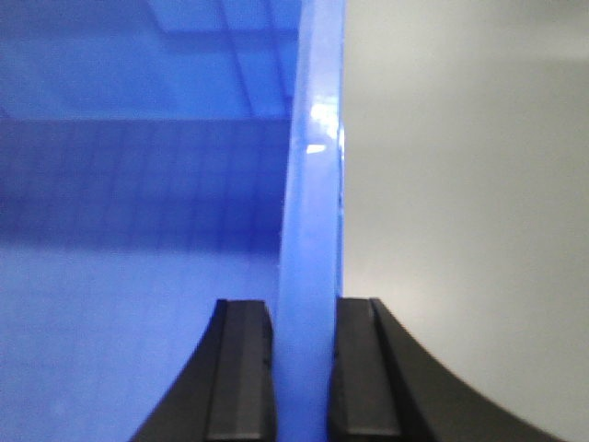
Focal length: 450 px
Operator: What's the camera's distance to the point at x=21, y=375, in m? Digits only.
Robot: 0.275
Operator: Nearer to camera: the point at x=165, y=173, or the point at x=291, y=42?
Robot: point at x=291, y=42
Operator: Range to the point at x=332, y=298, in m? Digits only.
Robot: 0.107
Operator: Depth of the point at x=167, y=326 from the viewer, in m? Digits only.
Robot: 0.278
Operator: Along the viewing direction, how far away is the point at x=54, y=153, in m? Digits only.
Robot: 0.341
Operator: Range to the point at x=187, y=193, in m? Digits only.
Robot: 0.316
